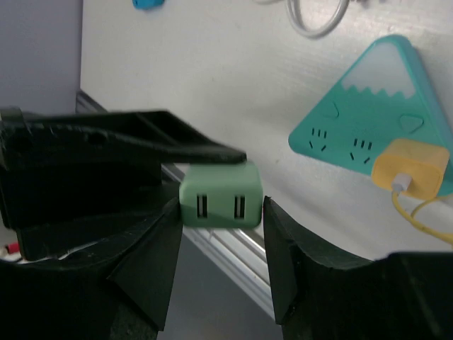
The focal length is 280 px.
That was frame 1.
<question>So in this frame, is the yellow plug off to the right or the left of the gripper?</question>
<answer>right</answer>
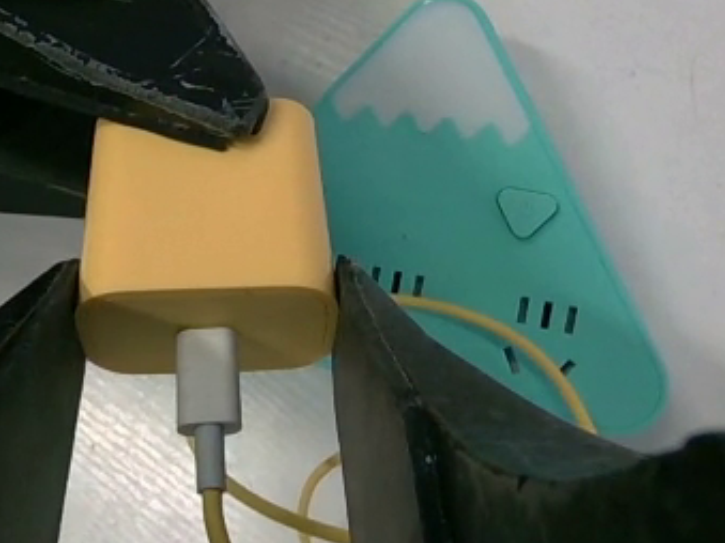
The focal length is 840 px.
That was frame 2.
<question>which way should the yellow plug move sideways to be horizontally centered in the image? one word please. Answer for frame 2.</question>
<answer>right</answer>
